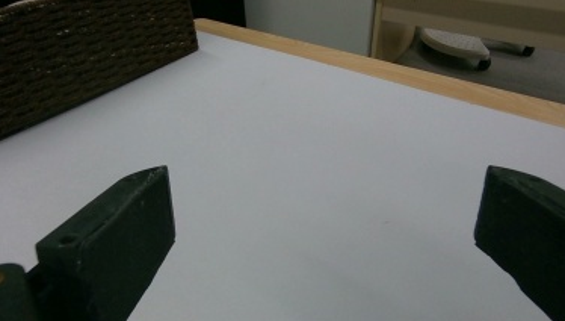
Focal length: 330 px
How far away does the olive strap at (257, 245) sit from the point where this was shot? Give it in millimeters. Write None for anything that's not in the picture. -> None
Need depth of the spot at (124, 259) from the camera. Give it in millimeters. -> 71 mm
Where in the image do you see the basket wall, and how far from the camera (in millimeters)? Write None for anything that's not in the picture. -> (67, 44), 393 mm
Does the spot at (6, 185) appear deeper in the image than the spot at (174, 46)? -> nope
